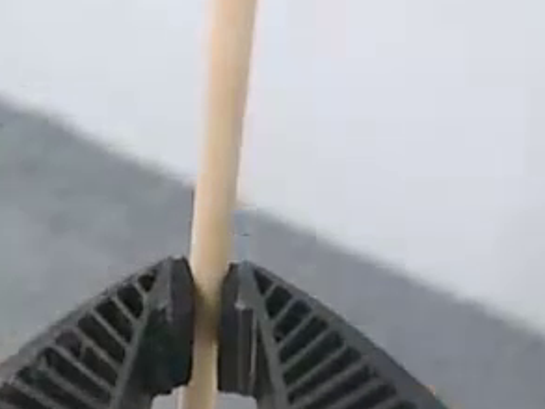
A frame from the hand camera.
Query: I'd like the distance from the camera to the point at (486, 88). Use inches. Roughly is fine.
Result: 18 inches
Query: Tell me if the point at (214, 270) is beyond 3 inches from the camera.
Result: Yes
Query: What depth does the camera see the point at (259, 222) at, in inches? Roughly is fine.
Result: 21 inches
